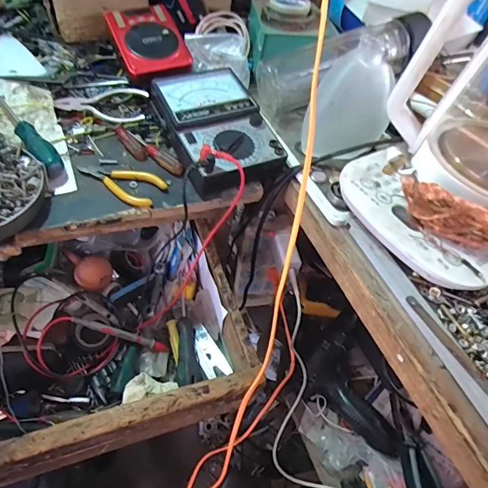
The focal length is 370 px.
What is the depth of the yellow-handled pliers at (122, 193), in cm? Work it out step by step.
Edge pixels: (78, 171), (167, 184)
Physical size parallel to the image plane ~ 10.5 cm
Size in pixels = sqrt((167 - 78)**2 + (184 - 171)**2) = 90 px
Depth = focal length * physical size / size in pixels = 370 * 10.5 / 90 = 43.2 cm
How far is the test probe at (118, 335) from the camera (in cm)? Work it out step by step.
Edge pixels: (70, 316), (167, 349)
Physical size parallel to the image plane ~ 13.0 cm
Size in pixels = sqrt((167 - 70)**2 + (349 - 316)**2) = 102 px
Depth = focal length * physical size / size in pixels = 370 * 13.0 / 102 = 47.2 cm
